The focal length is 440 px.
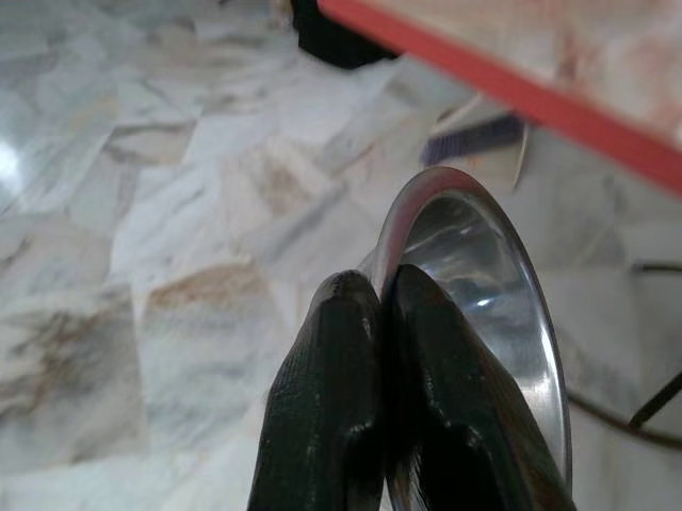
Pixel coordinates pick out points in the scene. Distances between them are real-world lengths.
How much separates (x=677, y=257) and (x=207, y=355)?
1076 millimetres

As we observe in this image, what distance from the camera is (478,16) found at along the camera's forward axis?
0.20 metres

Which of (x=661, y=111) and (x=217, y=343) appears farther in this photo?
(x=217, y=343)

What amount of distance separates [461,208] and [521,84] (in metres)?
0.06

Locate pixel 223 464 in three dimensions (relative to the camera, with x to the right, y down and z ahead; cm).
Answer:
(-22.6, 39.5, 81.0)

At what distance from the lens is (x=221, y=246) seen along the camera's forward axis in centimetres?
113.0

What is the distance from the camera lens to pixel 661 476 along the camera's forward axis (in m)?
0.79

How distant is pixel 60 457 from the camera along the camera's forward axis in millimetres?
844

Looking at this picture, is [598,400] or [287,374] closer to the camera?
[287,374]

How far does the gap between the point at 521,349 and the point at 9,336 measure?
1.22 metres

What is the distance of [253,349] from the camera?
93.6cm

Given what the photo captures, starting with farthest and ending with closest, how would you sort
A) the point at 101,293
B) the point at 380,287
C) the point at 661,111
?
the point at 101,293 → the point at 661,111 → the point at 380,287

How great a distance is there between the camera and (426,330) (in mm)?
69

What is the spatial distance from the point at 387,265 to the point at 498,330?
4.17 inches

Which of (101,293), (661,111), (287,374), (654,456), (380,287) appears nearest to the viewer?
(287,374)

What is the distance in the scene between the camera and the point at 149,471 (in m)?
0.82

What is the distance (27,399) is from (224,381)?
1.413ft

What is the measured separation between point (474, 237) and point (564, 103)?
60 mm

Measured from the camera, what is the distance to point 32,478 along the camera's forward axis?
0.83 meters

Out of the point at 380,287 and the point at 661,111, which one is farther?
the point at 661,111

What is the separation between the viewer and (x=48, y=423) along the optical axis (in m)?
0.88

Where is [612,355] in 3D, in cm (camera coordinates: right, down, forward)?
(54.4, 19.9, 85.7)

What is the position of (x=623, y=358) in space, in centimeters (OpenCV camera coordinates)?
(56.5, 20.4, 85.2)
